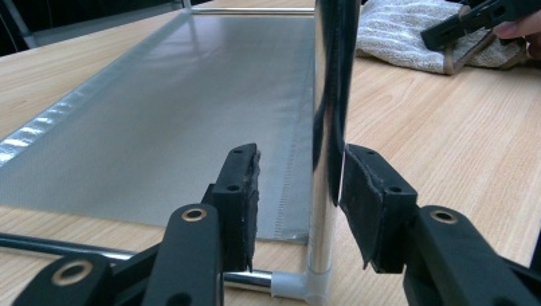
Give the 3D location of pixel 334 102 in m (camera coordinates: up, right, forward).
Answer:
(0.013, 0.016, 0.074)

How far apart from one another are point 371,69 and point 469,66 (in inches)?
4.38

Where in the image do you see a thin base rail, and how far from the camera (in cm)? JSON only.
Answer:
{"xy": [28, 246], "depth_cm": 17.1}

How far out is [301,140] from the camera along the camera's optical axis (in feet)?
0.781

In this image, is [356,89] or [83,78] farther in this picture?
[83,78]

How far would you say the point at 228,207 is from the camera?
0.076 metres

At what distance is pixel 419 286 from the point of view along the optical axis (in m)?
0.068

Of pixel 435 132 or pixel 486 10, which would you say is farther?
pixel 486 10

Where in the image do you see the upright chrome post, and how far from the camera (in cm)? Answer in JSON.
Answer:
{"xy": [333, 71], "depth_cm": 7.0}

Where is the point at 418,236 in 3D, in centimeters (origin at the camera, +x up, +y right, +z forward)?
(-2.0, 3.5, 6.8)

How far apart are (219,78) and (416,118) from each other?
8.22 inches

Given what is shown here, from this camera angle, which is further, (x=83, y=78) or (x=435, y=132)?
(x=83, y=78)

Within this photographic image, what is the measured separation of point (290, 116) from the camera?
0.266 meters

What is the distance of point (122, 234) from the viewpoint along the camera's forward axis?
0.178 meters

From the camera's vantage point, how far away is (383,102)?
27.7cm

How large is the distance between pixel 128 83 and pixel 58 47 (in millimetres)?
205

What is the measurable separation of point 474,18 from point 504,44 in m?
0.050

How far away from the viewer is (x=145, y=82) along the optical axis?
1.086ft

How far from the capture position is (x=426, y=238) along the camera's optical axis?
6.4 centimetres
